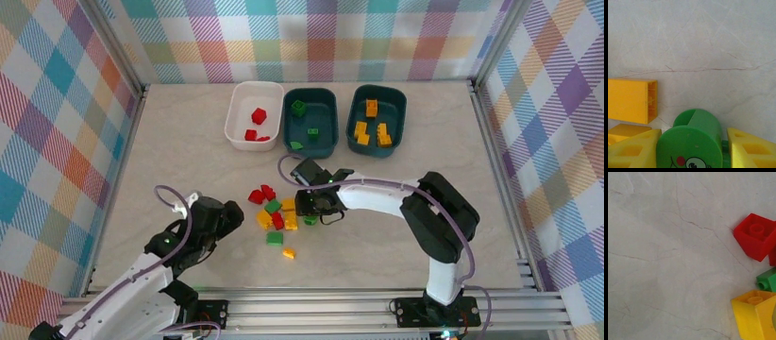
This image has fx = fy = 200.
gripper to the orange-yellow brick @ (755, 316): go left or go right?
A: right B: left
A: right
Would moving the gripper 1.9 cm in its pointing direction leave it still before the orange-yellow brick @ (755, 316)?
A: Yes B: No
A: Yes
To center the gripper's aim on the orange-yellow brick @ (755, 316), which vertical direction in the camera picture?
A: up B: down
B: down
